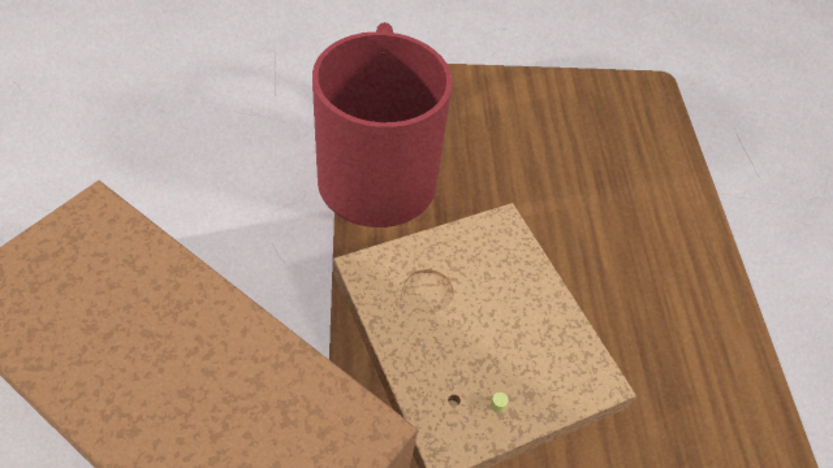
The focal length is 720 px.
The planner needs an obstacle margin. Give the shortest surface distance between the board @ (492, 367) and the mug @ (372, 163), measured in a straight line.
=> 2 centimetres
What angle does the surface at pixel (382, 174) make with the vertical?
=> 0°
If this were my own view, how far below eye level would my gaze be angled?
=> 54°
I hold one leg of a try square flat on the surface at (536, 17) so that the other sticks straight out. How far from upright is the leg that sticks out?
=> 0°
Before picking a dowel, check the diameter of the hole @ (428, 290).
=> 3 centimetres
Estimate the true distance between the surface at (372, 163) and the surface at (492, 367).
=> 12 centimetres
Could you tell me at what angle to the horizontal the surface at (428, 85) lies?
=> 90°
